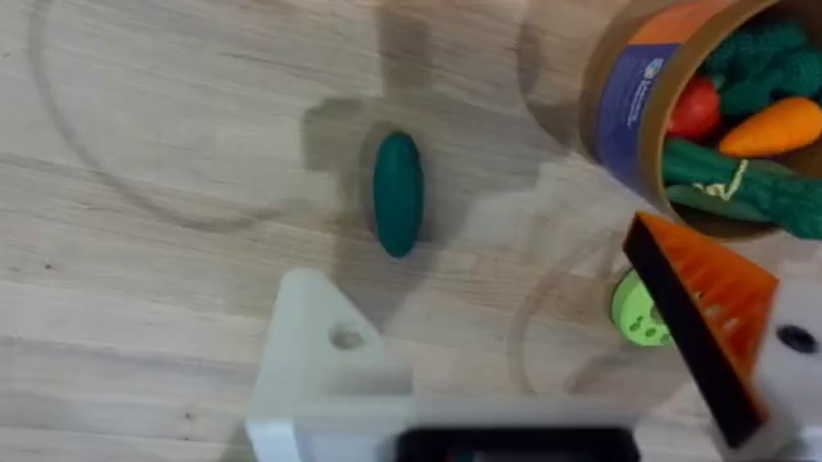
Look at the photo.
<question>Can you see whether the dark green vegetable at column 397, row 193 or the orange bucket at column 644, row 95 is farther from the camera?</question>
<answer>the dark green vegetable</answer>
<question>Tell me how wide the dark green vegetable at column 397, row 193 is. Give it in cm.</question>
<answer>approx. 3.6 centimeters</answer>
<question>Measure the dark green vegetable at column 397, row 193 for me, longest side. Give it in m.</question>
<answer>approx. 0.086 meters</answer>
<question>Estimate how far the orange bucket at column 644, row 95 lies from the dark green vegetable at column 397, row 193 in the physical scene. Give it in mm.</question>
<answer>approx. 154 millimeters</answer>
